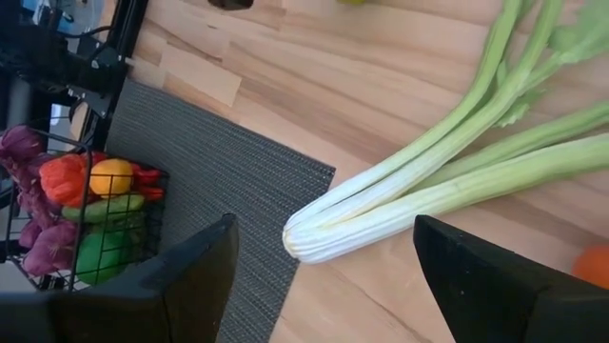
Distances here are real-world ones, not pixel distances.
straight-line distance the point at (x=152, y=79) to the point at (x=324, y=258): 44.4 centimetres
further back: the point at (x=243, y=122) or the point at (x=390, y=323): The point at (x=243, y=122)
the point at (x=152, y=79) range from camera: 53.2 centimetres
